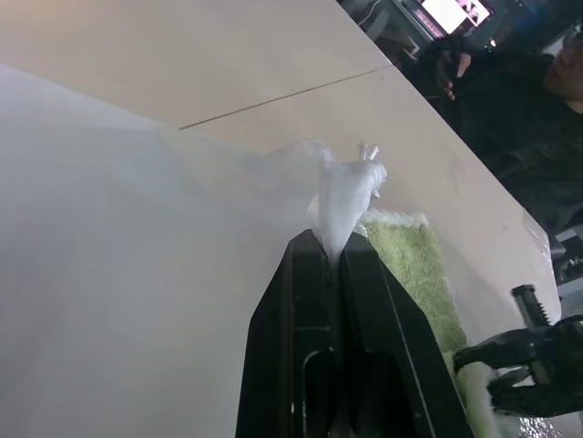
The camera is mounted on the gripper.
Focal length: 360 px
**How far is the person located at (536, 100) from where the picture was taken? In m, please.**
Depth: 0.916 meters.

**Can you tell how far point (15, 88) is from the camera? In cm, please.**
I'd say 16.3 centimeters.

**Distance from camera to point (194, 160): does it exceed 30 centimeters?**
no

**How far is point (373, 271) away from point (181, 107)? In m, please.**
It's about 0.195 meters.

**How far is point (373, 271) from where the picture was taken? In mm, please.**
Its depth is about 71 millimeters.

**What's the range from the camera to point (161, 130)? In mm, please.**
Depth: 204 millimeters.

